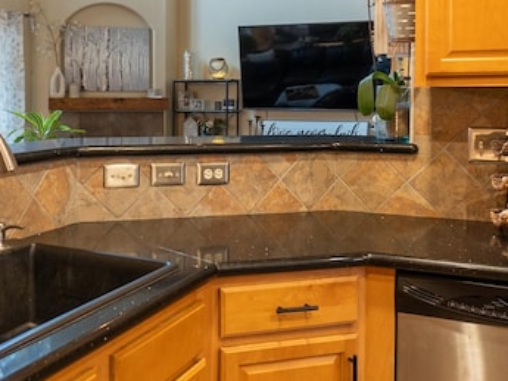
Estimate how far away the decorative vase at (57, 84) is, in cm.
662.1
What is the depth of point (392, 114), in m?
2.14
